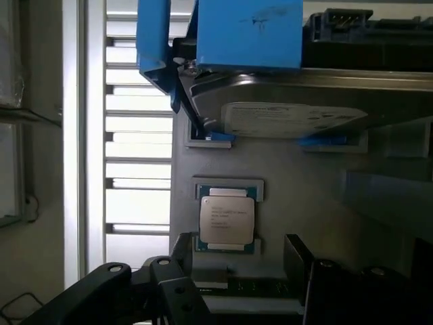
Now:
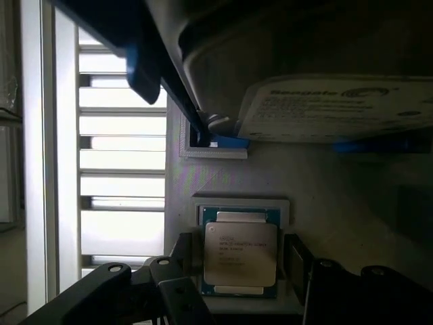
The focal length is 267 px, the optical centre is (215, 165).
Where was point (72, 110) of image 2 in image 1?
[100, 112]
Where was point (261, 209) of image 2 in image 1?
[242, 187]
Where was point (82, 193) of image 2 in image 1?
[107, 175]
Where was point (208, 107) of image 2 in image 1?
[202, 114]
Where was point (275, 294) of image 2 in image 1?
[253, 250]
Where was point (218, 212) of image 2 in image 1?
[210, 189]
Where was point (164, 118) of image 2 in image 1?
[171, 118]
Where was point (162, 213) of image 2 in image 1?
[169, 191]
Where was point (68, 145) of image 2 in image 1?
[96, 138]
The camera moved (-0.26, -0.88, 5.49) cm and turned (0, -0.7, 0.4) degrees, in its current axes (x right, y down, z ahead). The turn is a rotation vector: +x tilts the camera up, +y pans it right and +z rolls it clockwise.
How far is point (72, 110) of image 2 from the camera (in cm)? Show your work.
Match in image 1: (100, 112)
Lens distortion: small
With the camera's turn undone = (100, 112) rotated by (0, 0.7, -0.4) degrees = (103, 113)
Shift in x = 103 - 72 = 31 px
Pixels from centre = 103 - 215 = -112 px
Depth = (focal length * move right - pixels from centre * move ahead) / shift = (267 * (-0.26) - (-112) * 5.49) / 31 = (-69.42 - (-614.88)) / 31 = 545.46 / 31 = 17.6 cm
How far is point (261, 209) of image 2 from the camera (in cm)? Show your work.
Match in image 1: (242, 187)
Lens distortion: small
With the camera's turn undone = (242, 187) rotated by (0, 0.7, -0.4) degrees = (245, 187)
Shift in y = 187 - 209 = -22 px
Pixels from centre = 187 - 165 = 22 px
Depth = (focal length * move down - pixels from centre * move ahead) / shift = (267 * (-0.88) - 22 * 5.49) / (-22) = (-234.96 - 120.78) / (-22) = -355.74 / (-22) = 16.2 cm
